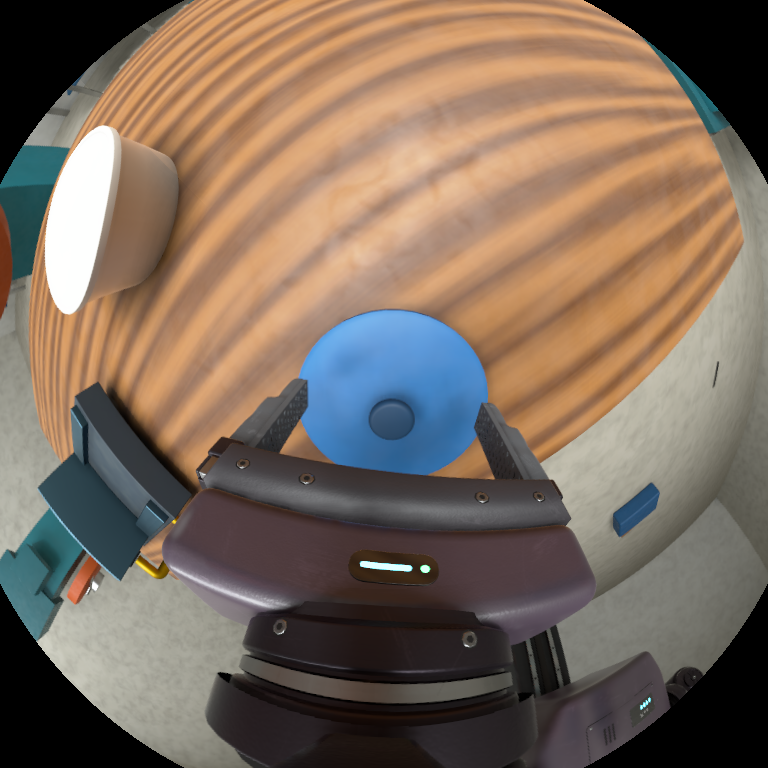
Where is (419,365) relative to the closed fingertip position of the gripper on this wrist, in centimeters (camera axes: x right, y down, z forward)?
(2.1, -2.7, 3.2)

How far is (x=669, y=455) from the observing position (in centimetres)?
135.6

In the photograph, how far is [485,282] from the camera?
6.97 inches

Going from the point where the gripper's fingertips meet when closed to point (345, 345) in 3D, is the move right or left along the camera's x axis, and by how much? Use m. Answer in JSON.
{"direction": "left", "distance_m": 0.035}

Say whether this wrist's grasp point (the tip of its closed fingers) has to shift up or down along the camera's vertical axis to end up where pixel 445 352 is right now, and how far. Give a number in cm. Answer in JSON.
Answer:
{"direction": "up", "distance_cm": 3.7}

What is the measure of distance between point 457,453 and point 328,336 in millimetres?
154

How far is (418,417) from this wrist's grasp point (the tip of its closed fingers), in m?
0.057

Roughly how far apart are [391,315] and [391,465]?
137 mm

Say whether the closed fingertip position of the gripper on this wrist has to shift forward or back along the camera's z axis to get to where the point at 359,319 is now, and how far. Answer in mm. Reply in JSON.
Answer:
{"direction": "forward", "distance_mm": 21}

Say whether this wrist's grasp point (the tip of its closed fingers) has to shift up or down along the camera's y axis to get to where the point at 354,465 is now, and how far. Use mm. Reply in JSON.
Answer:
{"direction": "down", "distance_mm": 65}

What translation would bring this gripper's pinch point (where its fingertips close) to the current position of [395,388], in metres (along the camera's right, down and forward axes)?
(0.003, -0.010, 0.040)

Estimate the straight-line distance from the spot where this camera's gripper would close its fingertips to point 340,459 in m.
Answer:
0.106

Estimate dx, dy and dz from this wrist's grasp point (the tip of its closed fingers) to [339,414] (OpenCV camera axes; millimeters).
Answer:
(-44, 12, 53)

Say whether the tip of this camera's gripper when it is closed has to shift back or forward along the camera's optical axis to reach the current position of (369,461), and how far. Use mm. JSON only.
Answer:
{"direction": "forward", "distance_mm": 73}

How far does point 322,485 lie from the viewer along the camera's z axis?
2.61 inches

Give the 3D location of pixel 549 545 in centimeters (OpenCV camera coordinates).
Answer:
(4.3, 4.2, 4.9)

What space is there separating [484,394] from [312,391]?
0.465 ft

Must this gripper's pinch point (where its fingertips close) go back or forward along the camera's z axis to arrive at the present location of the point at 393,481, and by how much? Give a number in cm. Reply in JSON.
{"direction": "back", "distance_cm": 9.2}

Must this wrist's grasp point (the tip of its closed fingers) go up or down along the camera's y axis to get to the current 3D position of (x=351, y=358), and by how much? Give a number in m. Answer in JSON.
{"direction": "up", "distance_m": 0.032}

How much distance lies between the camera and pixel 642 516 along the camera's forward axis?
1459mm
